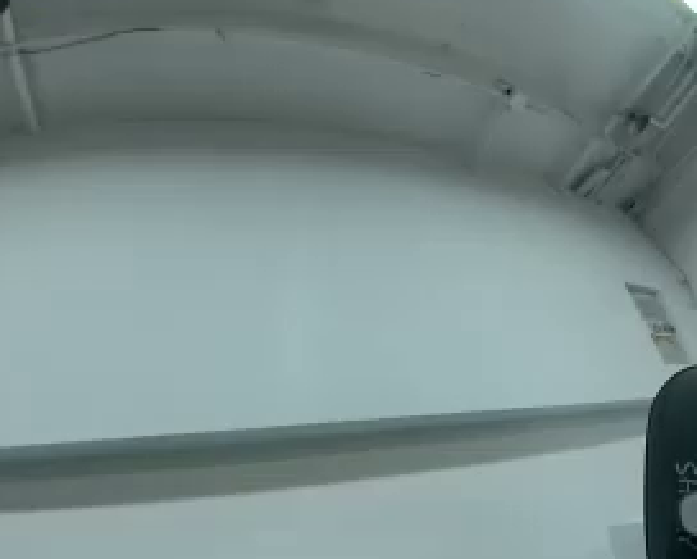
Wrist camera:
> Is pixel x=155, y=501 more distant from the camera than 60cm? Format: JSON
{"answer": true}
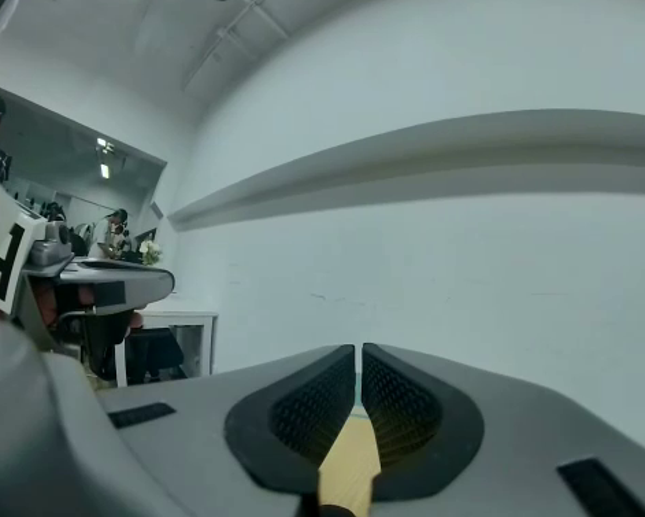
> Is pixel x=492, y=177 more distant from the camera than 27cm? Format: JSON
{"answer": true}
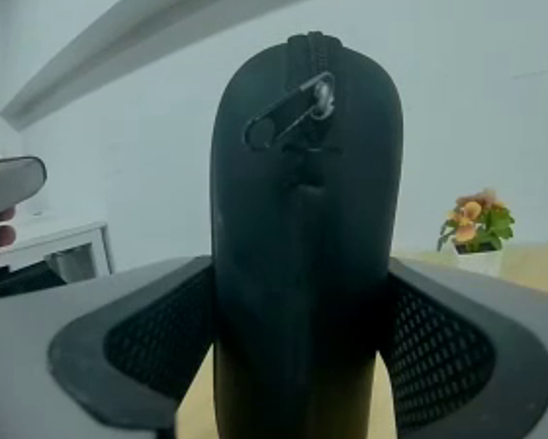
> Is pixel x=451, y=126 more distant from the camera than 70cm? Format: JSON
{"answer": false}
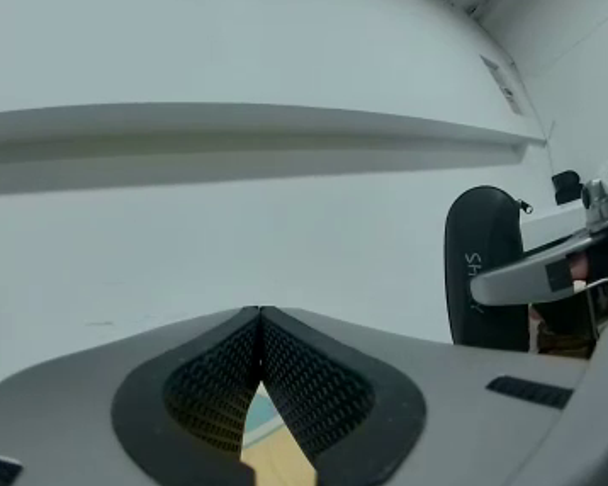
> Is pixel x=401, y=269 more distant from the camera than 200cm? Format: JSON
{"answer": false}
